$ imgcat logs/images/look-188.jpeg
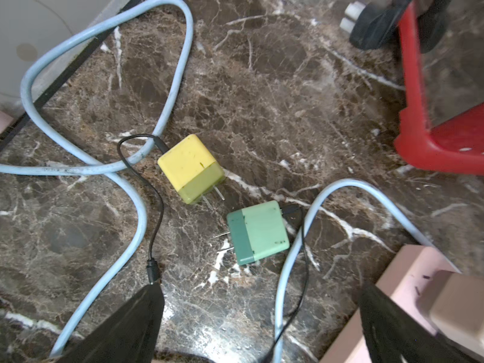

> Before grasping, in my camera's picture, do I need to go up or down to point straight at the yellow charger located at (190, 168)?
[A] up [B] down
A
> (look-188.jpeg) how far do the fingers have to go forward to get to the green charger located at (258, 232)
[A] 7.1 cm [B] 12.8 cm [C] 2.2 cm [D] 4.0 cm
A
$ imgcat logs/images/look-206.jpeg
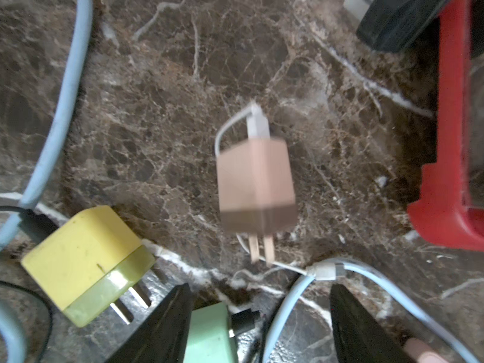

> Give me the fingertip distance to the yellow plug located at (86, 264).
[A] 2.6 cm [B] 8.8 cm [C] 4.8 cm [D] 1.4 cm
B
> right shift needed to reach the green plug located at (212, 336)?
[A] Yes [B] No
B
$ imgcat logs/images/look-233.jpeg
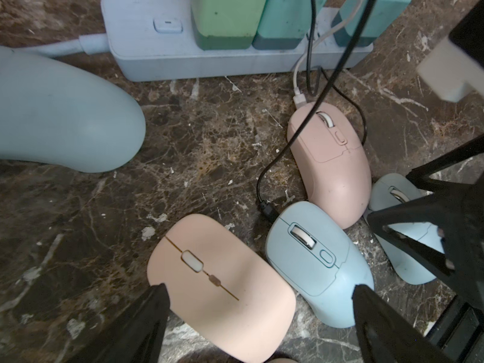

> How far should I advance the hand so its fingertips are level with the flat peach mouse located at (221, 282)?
2.6 cm
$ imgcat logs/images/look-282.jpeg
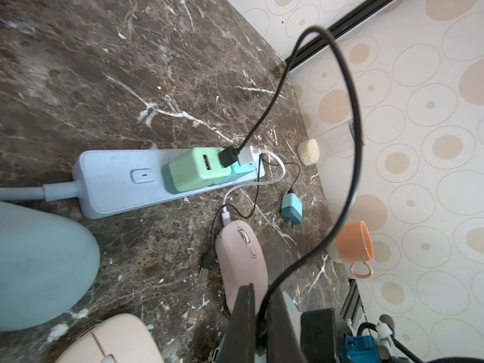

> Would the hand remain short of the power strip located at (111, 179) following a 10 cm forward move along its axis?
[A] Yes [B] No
B
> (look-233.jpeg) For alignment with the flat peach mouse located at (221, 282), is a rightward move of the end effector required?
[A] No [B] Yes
A
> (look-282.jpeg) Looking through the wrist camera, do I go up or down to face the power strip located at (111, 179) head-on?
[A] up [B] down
A
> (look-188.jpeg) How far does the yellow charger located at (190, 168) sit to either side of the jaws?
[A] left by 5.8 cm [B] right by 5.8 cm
A
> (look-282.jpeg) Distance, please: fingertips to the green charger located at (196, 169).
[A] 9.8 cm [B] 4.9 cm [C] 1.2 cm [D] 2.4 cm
A
